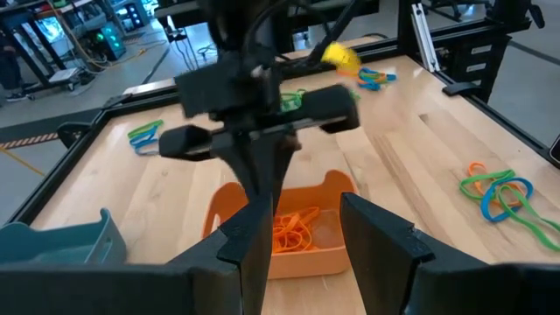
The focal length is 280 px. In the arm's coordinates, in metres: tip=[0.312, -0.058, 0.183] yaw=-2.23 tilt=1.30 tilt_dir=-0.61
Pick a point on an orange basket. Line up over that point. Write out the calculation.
Orange basket: at (325, 261)
Spot straight below the gripper: below the picture
Error right in the picture ≈ 0.003 m
Error up in the picture ≈ 0.076 m
Picture right, in the arm's axes = (cos(yaw), sin(yaw)) = (cos(-2.23), sin(-2.23)) = (-0.612, -0.790)
Picture up, in the arm's axes = (-sin(yaw), cos(yaw)) = (0.790, -0.612)
Move = error right × picture right + error up × picture up = 0.003 × (-0.612, -0.790) + 0.076 × (0.790, -0.612) = (0.058, -0.049) m
New position = tip + move = (0.312, -0.058) + (0.058, -0.049) = (0.370, -0.107) m
Distance to move = √(0.058² + (-0.049)²) = 0.076 m
Lined up already (within 0.02 m)? 0.076 ≥ 0.02, so no
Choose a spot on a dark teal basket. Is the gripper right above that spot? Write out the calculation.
Dark teal basket: at (96, 248)
Spot straight below the gripper: below the picture
Error right in the picture ≈ -0.228 m
Error up in the picture ≈ 0.105 m
Picture right, in the arm's axes = (cos(yaw), sin(yaw)) = (cos(-2.23), sin(-2.23)) = (-0.612, -0.790)
Picture up, in the arm's axes = (-sin(yaw), cos(yaw)) = (0.790, -0.612)
Move = error right × picture right + error up × picture up = -0.228 × (-0.612, -0.790) + 0.105 × (0.790, -0.612) = (0.222, 0.116) m
New position = tip + move = (0.312, -0.058) + (0.222, 0.116) = (0.534, 0.058) m
Distance to move = √(0.222² + 0.116²) = 0.250 m
Lined up (within 0.02 m)? 0.250 ≥ 0.02, so no
